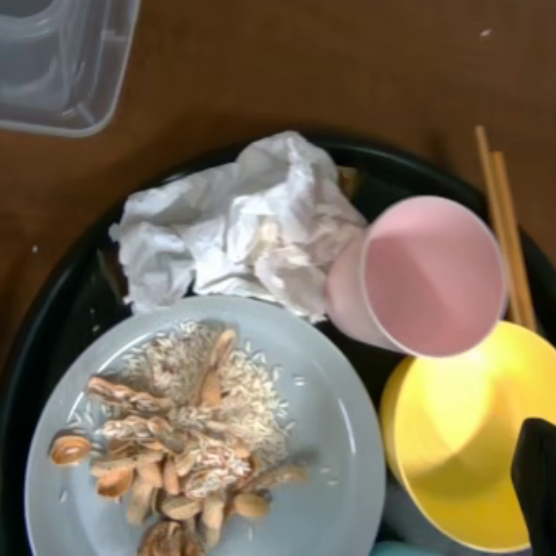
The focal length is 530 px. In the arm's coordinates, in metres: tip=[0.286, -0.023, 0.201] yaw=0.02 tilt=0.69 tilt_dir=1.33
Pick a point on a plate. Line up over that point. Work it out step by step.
Plate: at (322, 520)
Spot straight below the gripper: (179, 399)
Error right in the picture ~ 0.084 m
Error up in the picture ~ -0.068 m
Picture right, in the arm's axes = (cos(yaw), sin(yaw)) = (cos(0.02), sin(0.02)) = (1.000, 0.020)
Picture up, in the arm's axes = (-sin(yaw), cos(yaw)) = (-0.020, 1.000)
Move = error right * picture right + error up * picture up = 0.084 * (1.000, 0.020) + (-0.068) * (-0.020, 1.000) = (0.085, -0.066) m
Goal = tip + move = (0.286, -0.023) + (0.085, -0.066) = (0.371, -0.089) m
Length of the move = sqrt(0.085**2 + (-0.066)**2) = 0.108 m
Lined up before the move (within 0.02 m)? 0.108 >= 0.02, so no
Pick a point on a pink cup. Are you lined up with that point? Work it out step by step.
Pink cup: at (417, 276)
Spot straight below the gripper: (179, 399)
Error right in the picture ~ 0.134 m
Error up in the picture ~ 0.070 m
Picture right, in the arm's axes = (cos(yaw), sin(yaw)) = (cos(0.02), sin(0.02)) = (1.000, 0.020)
Picture up, in the arm's axes = (-sin(yaw), cos(yaw)) = (-0.020, 1.000)
Move = error right * picture right + error up * picture up = 0.134 * (1.000, 0.020) + 0.070 * (-0.020, 1.000) = (0.133, 0.073) m
Goal = tip + move = (0.286, -0.023) + (0.133, 0.073) = (0.419, 0.050) m
Length of the move = sqrt(0.133**2 + 0.073**2) = 0.152 m
Lined up (within 0.02 m)? 0.152 >= 0.02, so no
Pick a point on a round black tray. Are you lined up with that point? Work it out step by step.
Round black tray: at (79, 307)
Spot straight below the gripper: (179, 399)
Error right in the picture ~ -0.055 m
Error up in the picture ~ 0.048 m
Picture right, in the arm's axes = (cos(yaw), sin(yaw)) = (cos(0.02), sin(0.02)) = (1.000, 0.020)
Picture up, in the arm's axes = (-sin(yaw), cos(yaw)) = (-0.020, 1.000)
Move = error right * picture right + error up * picture up = -0.055 * (1.000, 0.020) + 0.048 * (-0.020, 1.000) = (-0.056, 0.047) m
Goal = tip + move = (0.286, -0.023) + (-0.056, 0.047) = (0.230, 0.024) m
Length of the move = sqrt((-0.056)**2 + 0.047**2) = 0.073 m
Lined up (within 0.02 m)? 0.073 >= 0.02, so no
